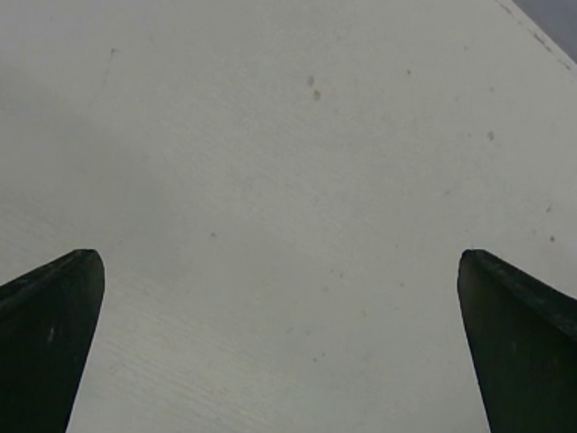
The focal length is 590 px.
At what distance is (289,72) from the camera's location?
0.413 m

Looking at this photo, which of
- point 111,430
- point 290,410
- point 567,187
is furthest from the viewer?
point 567,187

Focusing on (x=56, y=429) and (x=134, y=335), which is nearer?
(x=56, y=429)

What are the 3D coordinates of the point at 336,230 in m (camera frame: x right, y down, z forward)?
(0.033, 0.009, 0.405)

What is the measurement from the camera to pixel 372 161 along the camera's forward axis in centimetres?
43.4

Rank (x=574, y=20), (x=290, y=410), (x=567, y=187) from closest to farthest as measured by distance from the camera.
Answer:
1. (x=290, y=410)
2. (x=567, y=187)
3. (x=574, y=20)

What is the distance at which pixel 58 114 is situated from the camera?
0.328m

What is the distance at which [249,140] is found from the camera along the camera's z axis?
0.385 meters

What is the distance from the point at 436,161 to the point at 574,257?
175 mm

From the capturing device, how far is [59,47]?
13.25 inches

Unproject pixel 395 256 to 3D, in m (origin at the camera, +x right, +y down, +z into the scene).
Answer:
(0.077, 0.028, 0.426)

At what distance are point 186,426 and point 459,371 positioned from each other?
0.209 meters

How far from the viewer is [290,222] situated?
0.388 meters

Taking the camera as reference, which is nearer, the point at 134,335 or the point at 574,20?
the point at 134,335

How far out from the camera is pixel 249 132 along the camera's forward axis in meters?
0.386

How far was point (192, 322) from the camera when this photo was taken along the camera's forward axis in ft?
1.119

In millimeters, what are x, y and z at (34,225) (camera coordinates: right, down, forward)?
(-132, 4, 310)

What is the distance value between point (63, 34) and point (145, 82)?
0.173ft

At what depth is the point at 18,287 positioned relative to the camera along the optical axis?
4.72 inches

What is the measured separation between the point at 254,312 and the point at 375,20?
0.257m

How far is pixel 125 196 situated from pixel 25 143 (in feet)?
0.194

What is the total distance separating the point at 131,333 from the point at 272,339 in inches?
3.38

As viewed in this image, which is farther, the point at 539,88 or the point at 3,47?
the point at 539,88
